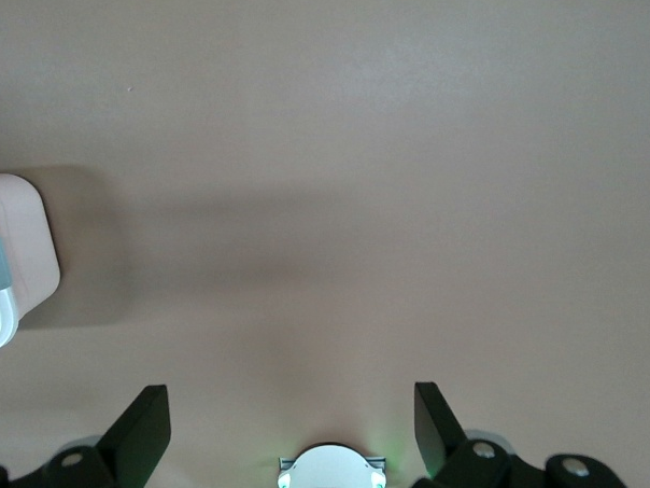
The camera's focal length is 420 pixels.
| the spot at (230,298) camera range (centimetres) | 64.7 |
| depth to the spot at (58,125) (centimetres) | 58.0 |
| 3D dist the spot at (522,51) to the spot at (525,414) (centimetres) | 55.8 |
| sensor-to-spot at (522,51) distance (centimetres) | 53.7 |
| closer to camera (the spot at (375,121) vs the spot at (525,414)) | spot at (375,121) |
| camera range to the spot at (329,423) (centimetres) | 70.6 |
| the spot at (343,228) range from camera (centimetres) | 61.1 |
